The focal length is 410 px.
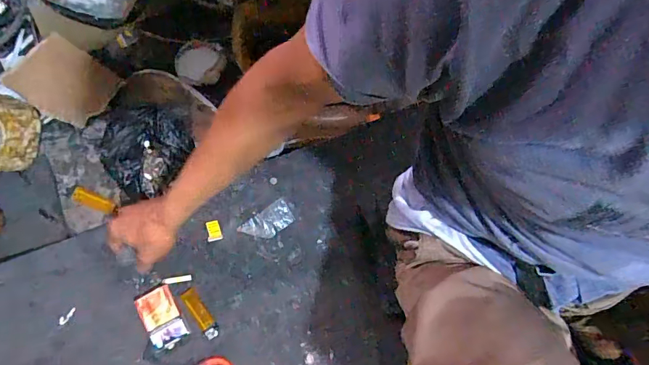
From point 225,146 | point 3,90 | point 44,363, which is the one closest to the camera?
point 225,146

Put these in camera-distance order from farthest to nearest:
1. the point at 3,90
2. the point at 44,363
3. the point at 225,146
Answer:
the point at 3,90 > the point at 44,363 > the point at 225,146

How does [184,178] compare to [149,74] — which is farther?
[149,74]

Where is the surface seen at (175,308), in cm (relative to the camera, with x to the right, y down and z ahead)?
(-23.0, 19.4, 63.7)

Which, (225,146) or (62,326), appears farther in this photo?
(62,326)

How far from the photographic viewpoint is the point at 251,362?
64.8cm

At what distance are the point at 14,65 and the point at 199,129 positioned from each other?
0.302m

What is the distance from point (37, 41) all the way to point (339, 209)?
1.877 feet

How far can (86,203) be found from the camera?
64.7cm

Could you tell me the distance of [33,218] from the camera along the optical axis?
632 mm

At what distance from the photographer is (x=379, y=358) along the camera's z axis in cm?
67.8

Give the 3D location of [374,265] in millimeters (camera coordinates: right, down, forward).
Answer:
(84, 141, 702)

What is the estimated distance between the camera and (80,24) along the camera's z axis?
0.681 metres

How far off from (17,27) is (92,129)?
204 millimetres

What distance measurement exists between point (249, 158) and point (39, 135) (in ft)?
1.341

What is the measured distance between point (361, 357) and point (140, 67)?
61.4cm

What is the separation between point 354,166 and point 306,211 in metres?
0.112

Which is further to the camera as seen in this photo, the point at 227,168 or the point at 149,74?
the point at 149,74

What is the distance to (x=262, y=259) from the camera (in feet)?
2.255

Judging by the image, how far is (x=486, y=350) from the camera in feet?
1.207

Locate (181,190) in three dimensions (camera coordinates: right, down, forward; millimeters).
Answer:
(-162, 9, 471)

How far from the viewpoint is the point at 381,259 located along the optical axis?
70.4 centimetres

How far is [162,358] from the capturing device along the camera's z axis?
63.0 cm
